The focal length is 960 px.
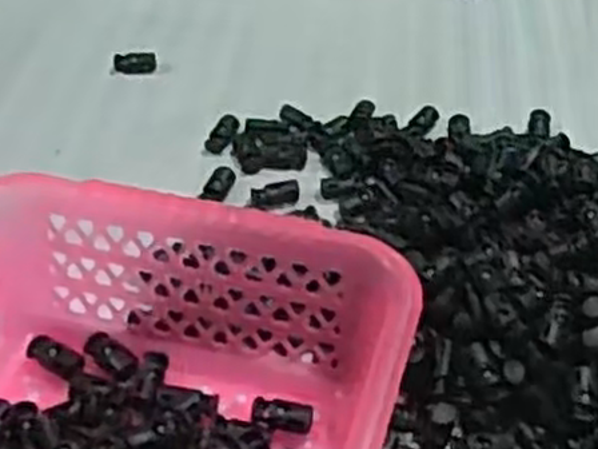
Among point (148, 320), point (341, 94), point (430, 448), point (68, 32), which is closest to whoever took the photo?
point (430, 448)

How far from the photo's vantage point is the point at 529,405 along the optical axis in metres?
0.426

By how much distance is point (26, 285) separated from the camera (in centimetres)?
47.5

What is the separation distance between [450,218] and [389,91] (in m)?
0.134

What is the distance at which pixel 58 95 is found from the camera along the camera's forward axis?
0.637 metres

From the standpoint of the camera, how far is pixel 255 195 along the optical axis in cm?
54.6

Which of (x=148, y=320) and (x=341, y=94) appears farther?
(x=341, y=94)

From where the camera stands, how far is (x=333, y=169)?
0.560 metres

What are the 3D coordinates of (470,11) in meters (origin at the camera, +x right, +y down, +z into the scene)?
(0.125, -0.155, 0.684)

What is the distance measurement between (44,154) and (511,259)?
0.294m

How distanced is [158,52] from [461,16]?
0.707ft

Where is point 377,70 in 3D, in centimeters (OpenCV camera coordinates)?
(5.2, -10.3, 63.6)

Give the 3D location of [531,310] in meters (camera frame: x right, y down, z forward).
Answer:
(0.108, 0.040, 0.442)

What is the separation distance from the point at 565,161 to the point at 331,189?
0.433 feet

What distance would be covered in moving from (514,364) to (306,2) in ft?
1.203

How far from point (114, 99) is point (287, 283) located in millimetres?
256

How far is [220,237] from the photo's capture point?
0.435 metres

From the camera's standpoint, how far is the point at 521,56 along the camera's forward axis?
0.643 meters

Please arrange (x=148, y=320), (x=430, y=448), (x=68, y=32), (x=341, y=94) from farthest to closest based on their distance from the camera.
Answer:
(x=68, y=32) > (x=341, y=94) > (x=148, y=320) > (x=430, y=448)

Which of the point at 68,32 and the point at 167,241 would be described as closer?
the point at 167,241

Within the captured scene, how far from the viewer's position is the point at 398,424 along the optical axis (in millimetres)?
436

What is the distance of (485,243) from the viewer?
48.7 cm
